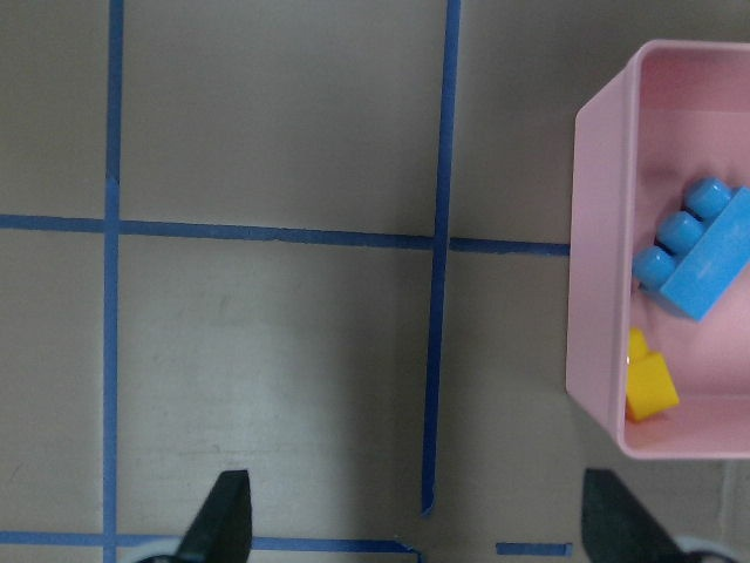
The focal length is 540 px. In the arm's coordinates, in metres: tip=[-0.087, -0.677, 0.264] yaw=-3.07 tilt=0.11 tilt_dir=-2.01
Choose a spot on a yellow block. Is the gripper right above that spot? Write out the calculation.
Yellow block: pixel (652, 393)
Where the gripper would land: (379, 349)
Error right in the image ≈ 0.196 m
Error up in the image ≈ -0.032 m
Image right, in the arm's axes = (cos(yaw), sin(yaw)) = (cos(-3.07), sin(-3.07)) = (-0.997, -0.072)
Image up, in the arm's axes = (-sin(yaw), cos(yaw)) = (0.072, -0.997)
Move = error right × image right + error up × image up = 0.196 × (-0.997, -0.072) + (-0.032) × (0.072, -0.997) = (-0.198, 0.018) m
Goal = tip + move = (-0.087, -0.677) + (-0.198, 0.018) = (-0.285, -0.659) m
Length of the move = √((-0.198)² + 0.018²) = 0.199 m
Lined up (within 0.02 m)? 0.199 ≥ 0.02, so no
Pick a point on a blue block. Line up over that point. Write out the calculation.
Blue block: pixel (686, 275)
Where the gripper would land: (379, 349)
Error right in the image ≈ 0.225 m
Error up in the image ≈ 0.054 m
Image right, in the arm's axes = (cos(yaw), sin(yaw)) = (cos(-3.07), sin(-3.07)) = (-0.997, -0.072)
Image up, in the arm's axes = (-sin(yaw), cos(yaw)) = (0.072, -0.997)
Move = error right × image right + error up × image up = 0.225 × (-0.997, -0.072) + 0.054 × (0.072, -0.997) = (-0.220, -0.070) m
Goal = tip + move = (-0.087, -0.677) + (-0.220, -0.070) = (-0.307, -0.747) m
Length of the move = √((-0.220)² + (-0.070)²) = 0.231 m
Already lined up (within 0.02 m)? 0.231 ≥ 0.02, so no
